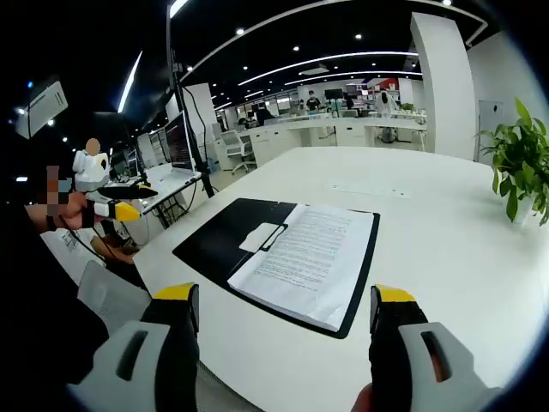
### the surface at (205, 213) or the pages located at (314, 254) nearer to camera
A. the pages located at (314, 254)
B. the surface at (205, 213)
A

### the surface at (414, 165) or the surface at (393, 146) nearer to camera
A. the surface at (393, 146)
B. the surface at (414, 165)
B

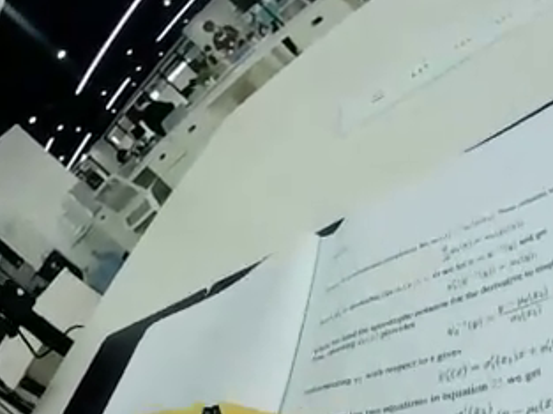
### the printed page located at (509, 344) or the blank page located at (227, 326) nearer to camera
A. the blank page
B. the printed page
B

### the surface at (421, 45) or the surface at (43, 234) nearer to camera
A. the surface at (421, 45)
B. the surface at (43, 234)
A

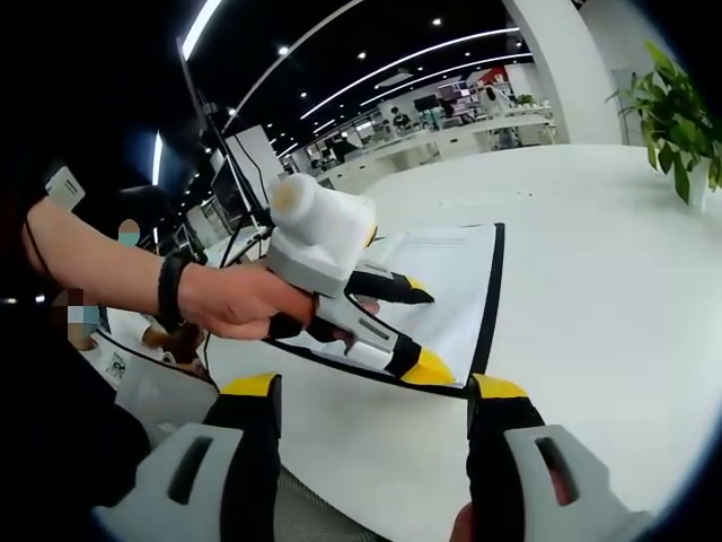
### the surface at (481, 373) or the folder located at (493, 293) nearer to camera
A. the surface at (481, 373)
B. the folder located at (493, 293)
A

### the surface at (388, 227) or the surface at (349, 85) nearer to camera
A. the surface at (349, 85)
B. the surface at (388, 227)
B

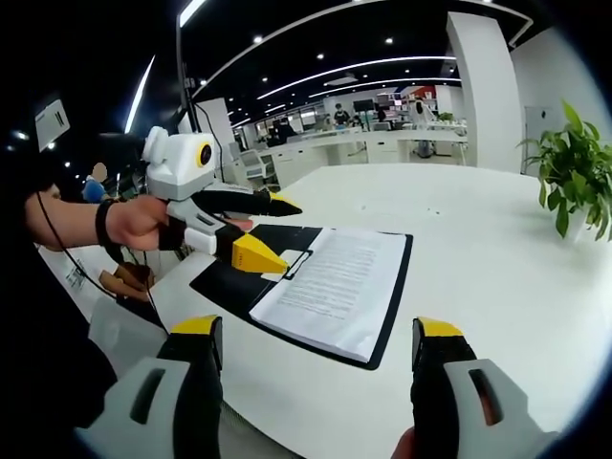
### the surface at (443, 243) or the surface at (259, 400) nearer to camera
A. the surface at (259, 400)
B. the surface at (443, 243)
A

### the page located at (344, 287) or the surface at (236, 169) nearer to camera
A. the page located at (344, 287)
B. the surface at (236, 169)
A

